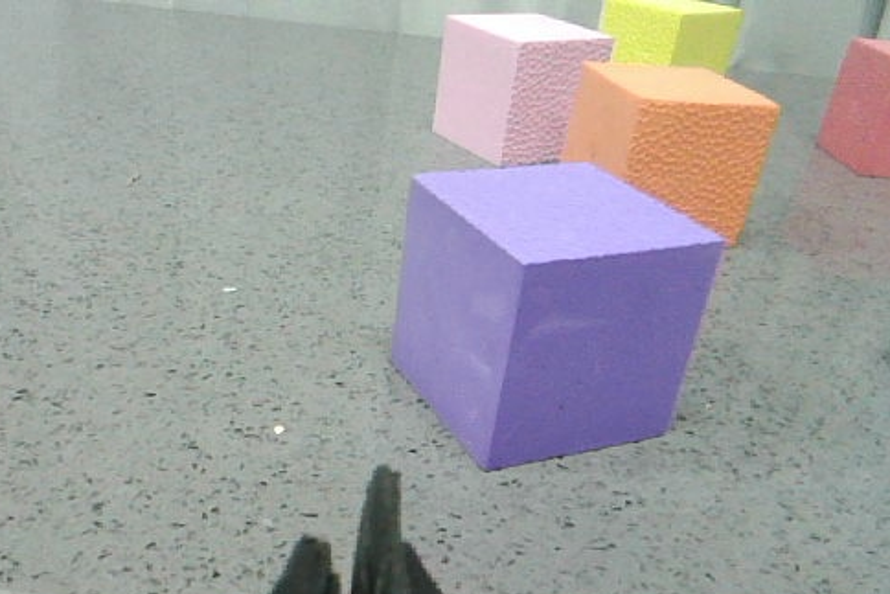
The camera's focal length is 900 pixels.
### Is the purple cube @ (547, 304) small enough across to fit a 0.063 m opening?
no

